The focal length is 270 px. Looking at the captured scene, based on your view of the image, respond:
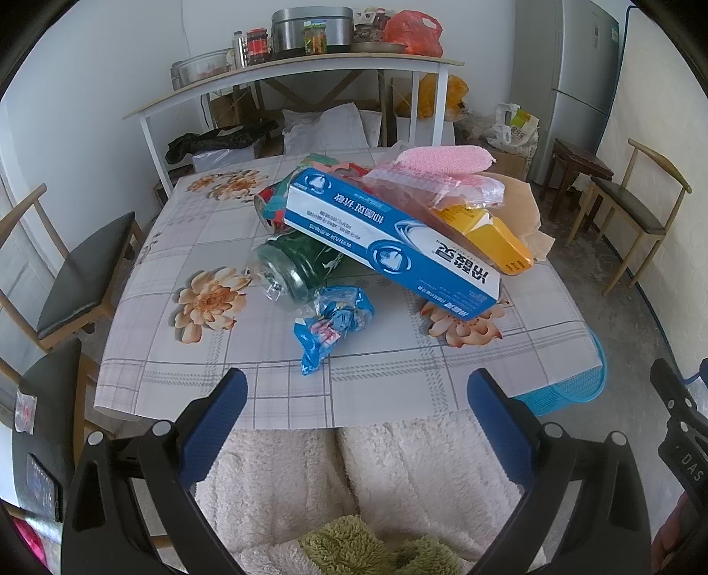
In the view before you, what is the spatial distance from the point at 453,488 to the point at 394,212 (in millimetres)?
237

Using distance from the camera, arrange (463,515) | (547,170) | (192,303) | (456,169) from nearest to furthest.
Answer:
(463,515)
(456,169)
(192,303)
(547,170)

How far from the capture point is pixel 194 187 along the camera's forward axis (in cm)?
51.5

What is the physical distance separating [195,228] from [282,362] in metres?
0.31

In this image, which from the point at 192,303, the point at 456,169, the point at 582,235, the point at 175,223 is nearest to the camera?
the point at 456,169

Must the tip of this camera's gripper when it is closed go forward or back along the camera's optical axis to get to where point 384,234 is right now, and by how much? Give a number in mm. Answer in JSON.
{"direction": "forward", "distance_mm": 76}

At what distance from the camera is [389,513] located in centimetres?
17.9

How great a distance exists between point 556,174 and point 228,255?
1818mm

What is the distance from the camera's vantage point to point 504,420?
0.07m

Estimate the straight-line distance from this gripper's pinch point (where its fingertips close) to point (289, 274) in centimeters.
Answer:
12.1

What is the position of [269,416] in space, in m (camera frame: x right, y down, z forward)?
(-0.068, 0.095, 0.198)

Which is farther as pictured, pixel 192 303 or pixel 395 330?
pixel 192 303

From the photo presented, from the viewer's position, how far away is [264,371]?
22.5 centimetres

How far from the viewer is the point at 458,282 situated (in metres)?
0.22

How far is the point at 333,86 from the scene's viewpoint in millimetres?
1368

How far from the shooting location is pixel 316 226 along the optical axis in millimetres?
226

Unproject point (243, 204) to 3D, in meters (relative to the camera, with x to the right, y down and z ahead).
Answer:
(-0.192, -0.162, 0.427)

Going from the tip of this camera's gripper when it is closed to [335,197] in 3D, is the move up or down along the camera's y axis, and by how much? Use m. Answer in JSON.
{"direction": "up", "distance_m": 0.115}

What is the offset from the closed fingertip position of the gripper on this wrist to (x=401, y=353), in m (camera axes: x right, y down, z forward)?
(0.041, 0.014, 0.103)

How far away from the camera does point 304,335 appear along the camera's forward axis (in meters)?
0.21

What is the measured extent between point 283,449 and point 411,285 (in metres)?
0.18

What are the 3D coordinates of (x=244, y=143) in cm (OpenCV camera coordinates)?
(-43.5, -61.4, 89.3)

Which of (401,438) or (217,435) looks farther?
(401,438)

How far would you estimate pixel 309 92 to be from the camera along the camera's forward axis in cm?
139.6

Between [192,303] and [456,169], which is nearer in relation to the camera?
[456,169]
